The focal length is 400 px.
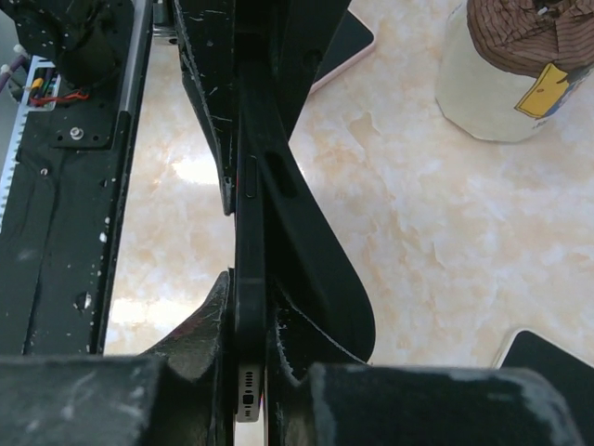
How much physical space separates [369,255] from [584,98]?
282mm

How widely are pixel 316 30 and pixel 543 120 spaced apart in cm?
32.6

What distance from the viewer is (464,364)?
35.9cm

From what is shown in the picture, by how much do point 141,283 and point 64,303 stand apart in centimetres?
7.7

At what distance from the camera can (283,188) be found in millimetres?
113

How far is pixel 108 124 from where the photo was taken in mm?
419

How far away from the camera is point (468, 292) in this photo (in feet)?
1.24

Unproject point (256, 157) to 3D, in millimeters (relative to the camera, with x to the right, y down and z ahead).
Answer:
(-12, -19, 118)

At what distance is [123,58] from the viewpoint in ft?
1.46

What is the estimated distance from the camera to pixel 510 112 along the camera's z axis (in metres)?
0.37

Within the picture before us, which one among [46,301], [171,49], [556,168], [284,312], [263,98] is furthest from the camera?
[171,49]

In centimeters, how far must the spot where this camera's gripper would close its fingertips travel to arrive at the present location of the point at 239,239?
4.9

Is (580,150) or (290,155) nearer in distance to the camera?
(290,155)

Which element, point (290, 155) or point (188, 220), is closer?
point (290, 155)

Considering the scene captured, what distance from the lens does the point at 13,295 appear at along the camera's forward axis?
365 millimetres

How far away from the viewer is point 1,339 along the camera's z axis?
0.35 meters

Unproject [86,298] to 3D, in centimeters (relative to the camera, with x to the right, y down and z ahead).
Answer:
(-20.3, 7.3, 37.0)

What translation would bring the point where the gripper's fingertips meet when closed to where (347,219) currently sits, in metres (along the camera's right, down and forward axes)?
(0.065, -0.025, 0.250)

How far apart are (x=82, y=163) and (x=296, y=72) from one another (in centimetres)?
34.4

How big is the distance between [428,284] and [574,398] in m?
0.14

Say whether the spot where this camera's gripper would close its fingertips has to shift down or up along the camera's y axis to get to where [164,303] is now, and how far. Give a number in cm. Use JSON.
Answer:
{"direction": "down", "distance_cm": 5.5}

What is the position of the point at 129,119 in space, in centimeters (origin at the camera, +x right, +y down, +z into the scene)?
(-18.6, -11.5, 43.1)

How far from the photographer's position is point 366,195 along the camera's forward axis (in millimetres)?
405

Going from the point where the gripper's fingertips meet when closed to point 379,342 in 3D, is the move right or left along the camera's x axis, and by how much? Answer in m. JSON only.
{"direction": "right", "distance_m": 0.089}

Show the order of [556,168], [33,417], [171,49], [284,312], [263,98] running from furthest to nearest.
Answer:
[171,49] → [556,168] → [263,98] → [284,312] → [33,417]

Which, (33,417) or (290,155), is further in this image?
(290,155)

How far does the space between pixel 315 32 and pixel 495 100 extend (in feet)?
0.91
